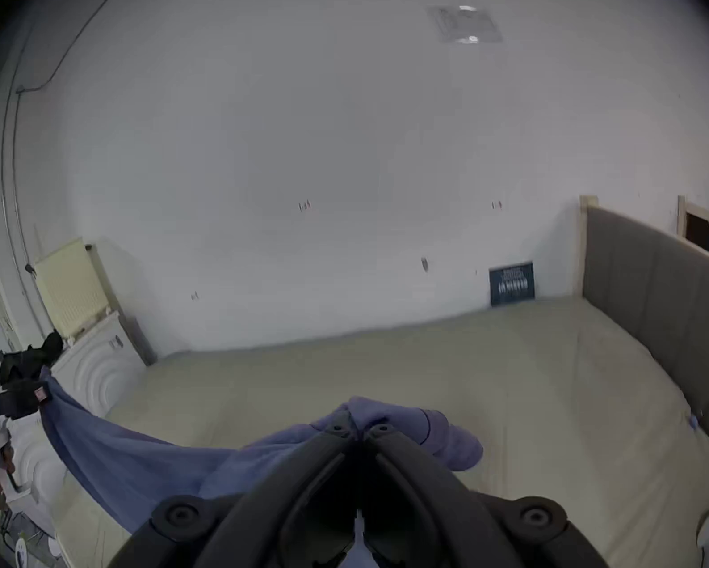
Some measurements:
- Camera distance of the point at (277,237)?
- 868 millimetres
- Camera distance of the point at (513,309)?
- 750 millimetres
- Camera distance of the point at (532,358)?
- 530 millimetres
- Camera distance of the point at (333,430)?
- 90 millimetres
- Camera distance of the point at (179,301)?
- 1047 millimetres
